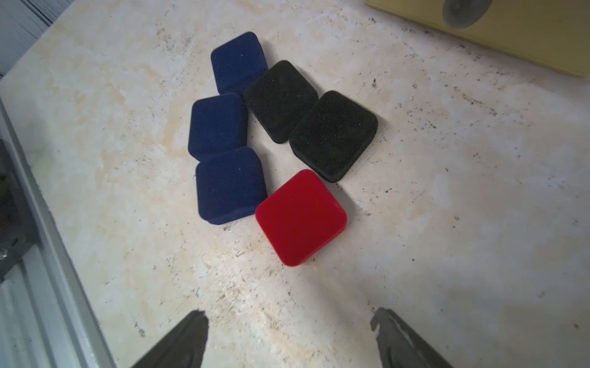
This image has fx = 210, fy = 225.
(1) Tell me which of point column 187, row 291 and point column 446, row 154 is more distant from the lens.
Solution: Point column 187, row 291
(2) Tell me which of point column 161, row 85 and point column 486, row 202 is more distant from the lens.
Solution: Point column 161, row 85
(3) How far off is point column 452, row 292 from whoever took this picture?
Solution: Around 137mm
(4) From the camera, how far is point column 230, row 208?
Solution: Around 170mm
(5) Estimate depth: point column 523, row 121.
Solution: Around 151mm
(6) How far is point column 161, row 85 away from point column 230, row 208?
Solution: Around 200mm
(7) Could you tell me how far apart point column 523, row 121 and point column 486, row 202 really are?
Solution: Around 65mm
